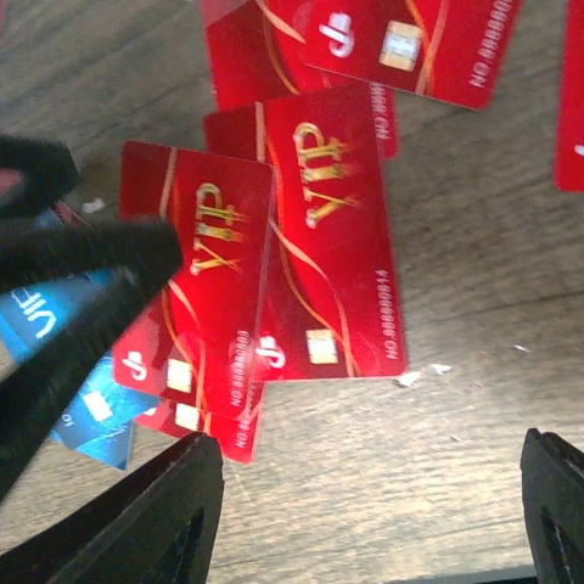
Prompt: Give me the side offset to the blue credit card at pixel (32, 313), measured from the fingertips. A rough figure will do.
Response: left: 13 cm

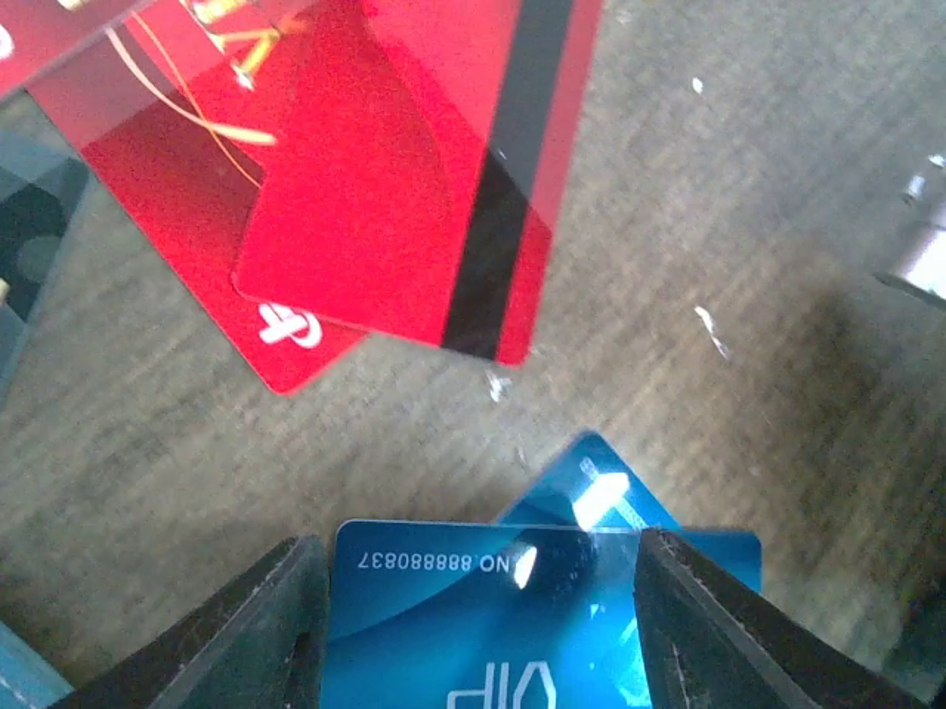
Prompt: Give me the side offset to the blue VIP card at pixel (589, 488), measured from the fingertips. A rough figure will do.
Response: right: 2 cm

